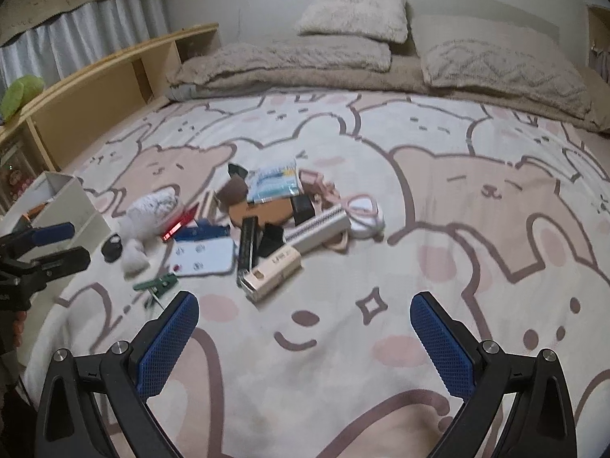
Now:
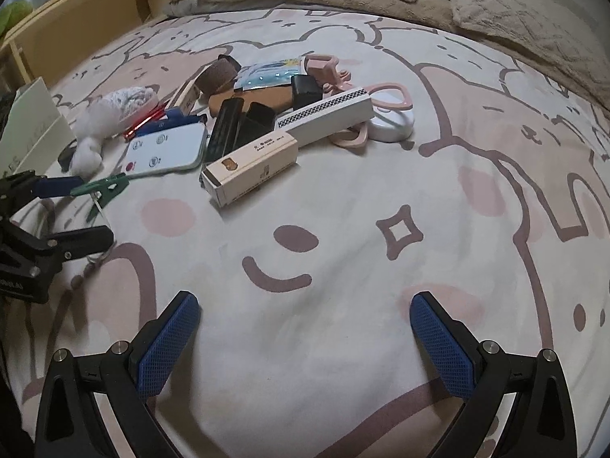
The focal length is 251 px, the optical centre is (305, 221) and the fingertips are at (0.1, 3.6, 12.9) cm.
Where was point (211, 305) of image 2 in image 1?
[256, 361]
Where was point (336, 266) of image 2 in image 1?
[332, 332]
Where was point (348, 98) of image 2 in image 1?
[332, 217]
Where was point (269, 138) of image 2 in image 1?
[281, 252]
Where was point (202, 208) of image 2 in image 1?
[241, 302]
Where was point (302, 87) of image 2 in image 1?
[299, 206]
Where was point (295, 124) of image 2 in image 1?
[297, 239]
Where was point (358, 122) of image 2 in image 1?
[341, 230]
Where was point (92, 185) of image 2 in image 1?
[149, 283]
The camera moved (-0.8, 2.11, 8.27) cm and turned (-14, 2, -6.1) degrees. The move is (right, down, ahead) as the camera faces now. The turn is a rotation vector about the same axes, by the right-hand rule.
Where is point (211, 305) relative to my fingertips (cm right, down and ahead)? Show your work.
In image 1: (256, 361)
Lens distortion: large, but it has little effect on this depth
Without the rotation = (256, 361) rotated by (14, -2, 6.1) degrees = (242, 284)
Parallax in x = 242 − 211 = 31 px
Pixels from centre = 242 − 305 = -63 px
Depth = (focal length × move right − pixels from centre × move ahead) / parallax = (251 × (-0.8) − (-63) × 8.27) / 31 = (-200.8 − (-521.01)) / 31 = 320.21 / 31 = 10.3 cm
Right of the camera ≈ -4.3 cm
Down from the camera ≈ 3.8 cm
From the fingertips = (right, down, depth) − fingertips = (-4.3, 3.8, 10.3) − (0.1, 3.6, 12.9) = (-4.4, 0.2, -2.6) cm
Would closing now pinch that exact spot? maybe
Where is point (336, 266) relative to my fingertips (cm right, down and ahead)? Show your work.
In image 1: (332, 332)
Lens distortion: small
Without the rotation = (332, 332) rotated by (14, -2, 6.1) degrees = (314, 266)
Parallax in x = 314 − 336 = -22 px
Pixels from centre = 314 − 305 = 9 px
Depth = (focal length × move right − pixels from centre × move ahead) / parallax = (251 × (-0.8) − 9 × 8.27) / (-22) = (-200.8 − 74.43) / (-22) = -275.23 / (-22) = 12.5 cm
Right of the camera = (x − centre x) × depth / focal length = (336 − 305) × 12.5 / 251 = 1.5 cm
Down from the camera = (y − centre y) × depth / focal length = (266 − 221) × 12.5 / 251 = 2.2 cm
From the fingertips = (right, down, depth) − fingertips = (1.5, 2.2, 12.5) − (0.1, 3.6, 12.9) = (1.4, -1.4, -0.4) cm
Would closing now pinch that exact spot? maybe
